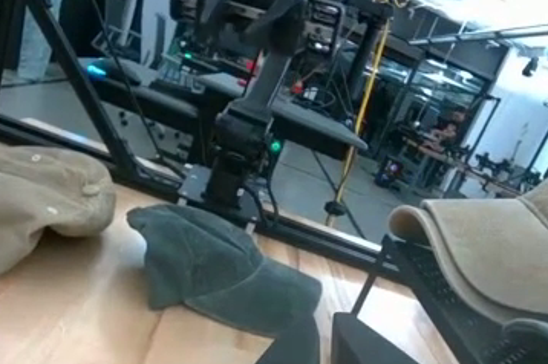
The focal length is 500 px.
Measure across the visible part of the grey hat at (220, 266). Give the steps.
Real size ≈ 10.2 cm
Edges: (209, 316), (231, 223)
Apparent size = √((231 − 209)² + (316 − 223)²) = 96 px
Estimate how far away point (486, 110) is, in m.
5.228
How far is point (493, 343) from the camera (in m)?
0.304
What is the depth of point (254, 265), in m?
0.522
